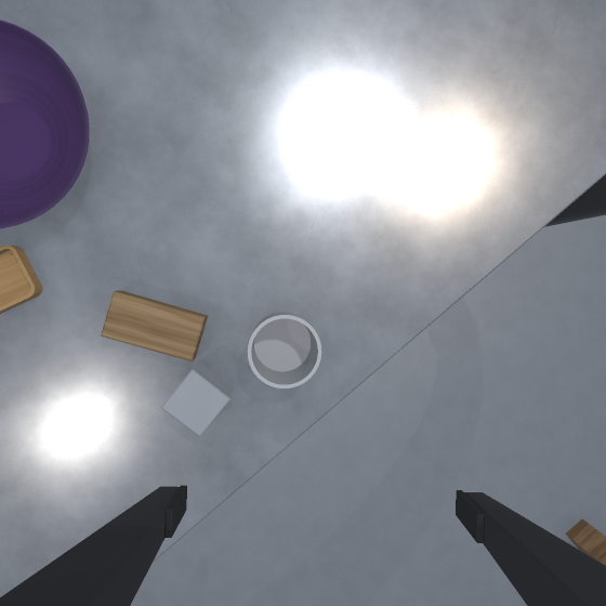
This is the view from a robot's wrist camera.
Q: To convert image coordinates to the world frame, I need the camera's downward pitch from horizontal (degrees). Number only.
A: 85
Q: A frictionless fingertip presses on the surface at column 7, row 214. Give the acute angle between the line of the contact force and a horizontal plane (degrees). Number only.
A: 47
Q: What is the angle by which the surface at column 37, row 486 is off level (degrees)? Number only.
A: 0
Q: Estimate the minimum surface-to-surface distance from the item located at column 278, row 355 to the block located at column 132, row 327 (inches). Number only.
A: 2
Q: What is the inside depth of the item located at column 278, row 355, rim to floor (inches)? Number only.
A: 2
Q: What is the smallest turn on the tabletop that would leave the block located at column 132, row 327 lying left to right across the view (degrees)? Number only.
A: 17
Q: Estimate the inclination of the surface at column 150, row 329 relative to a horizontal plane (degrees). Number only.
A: 0
